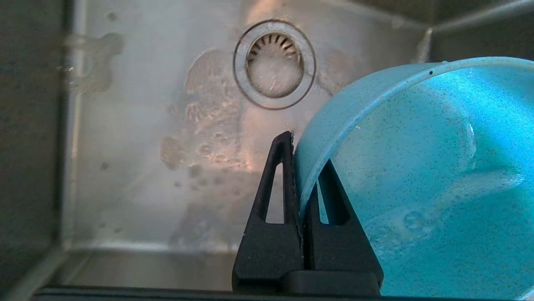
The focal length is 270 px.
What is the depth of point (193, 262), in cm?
35.1
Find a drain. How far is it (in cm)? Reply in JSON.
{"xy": [273, 55], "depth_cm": 36.1}
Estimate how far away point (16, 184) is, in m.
0.23
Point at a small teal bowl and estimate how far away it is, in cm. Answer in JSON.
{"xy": [421, 133], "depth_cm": 14.1}
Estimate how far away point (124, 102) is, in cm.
31.5
